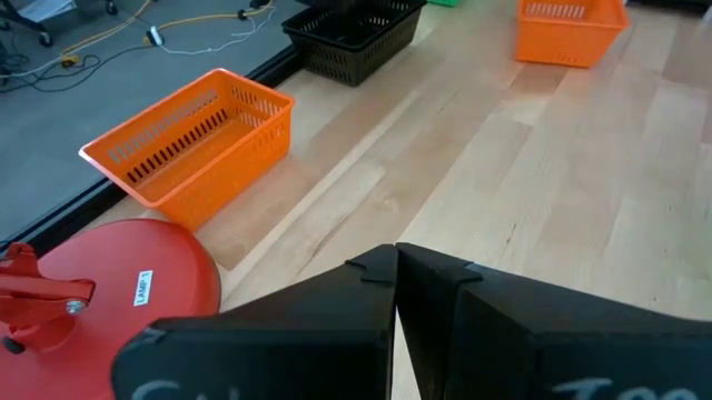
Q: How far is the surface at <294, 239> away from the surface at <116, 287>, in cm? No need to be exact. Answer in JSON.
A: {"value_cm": 13}
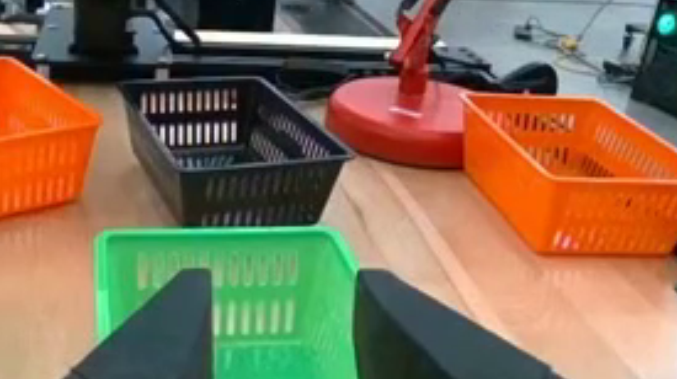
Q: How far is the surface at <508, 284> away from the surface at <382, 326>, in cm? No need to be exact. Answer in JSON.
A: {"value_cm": 39}
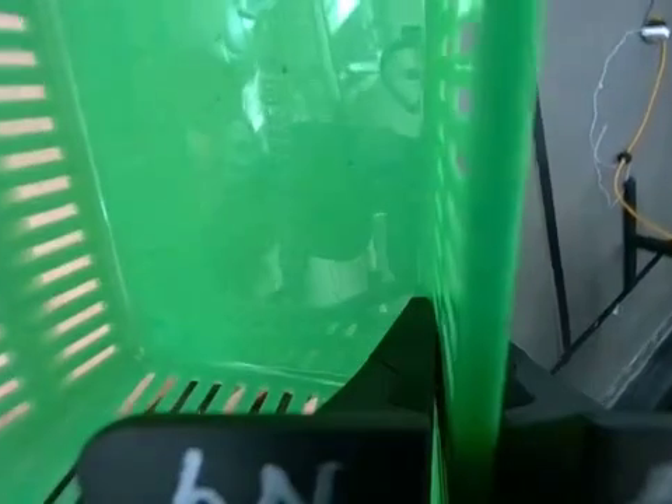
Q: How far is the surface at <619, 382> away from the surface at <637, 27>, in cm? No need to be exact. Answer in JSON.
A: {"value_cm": 200}
